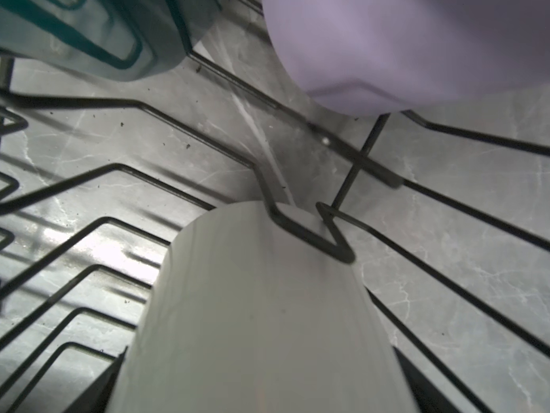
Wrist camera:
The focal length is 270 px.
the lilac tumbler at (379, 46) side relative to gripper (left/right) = right
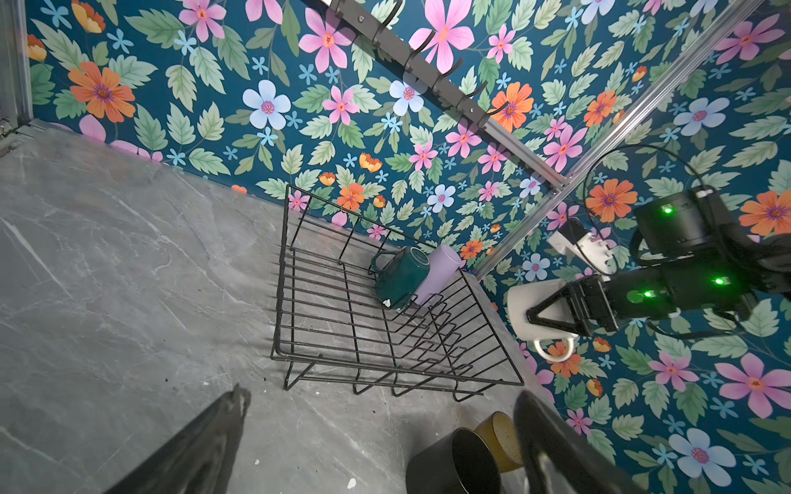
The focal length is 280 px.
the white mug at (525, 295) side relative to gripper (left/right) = right
